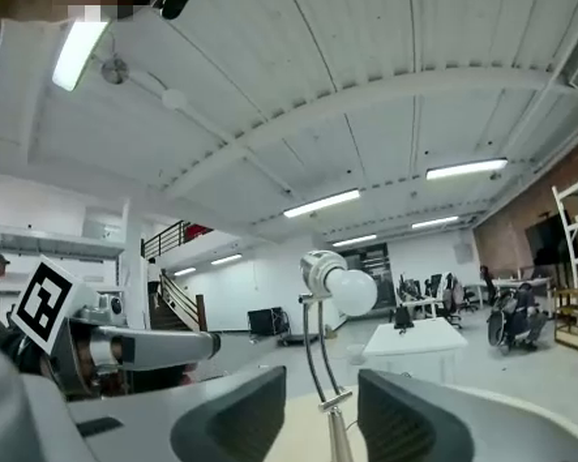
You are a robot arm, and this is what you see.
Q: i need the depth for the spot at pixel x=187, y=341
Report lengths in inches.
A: 5.6 in.
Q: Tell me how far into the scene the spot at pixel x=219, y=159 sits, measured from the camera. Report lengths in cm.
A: 229.0 cm.
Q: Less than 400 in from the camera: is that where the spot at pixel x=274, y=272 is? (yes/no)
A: Yes.
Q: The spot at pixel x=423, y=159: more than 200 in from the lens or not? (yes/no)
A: No.
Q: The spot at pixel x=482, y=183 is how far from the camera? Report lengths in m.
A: 2.911 m.
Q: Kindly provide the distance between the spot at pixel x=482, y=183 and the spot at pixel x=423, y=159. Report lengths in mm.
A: 1898 mm.
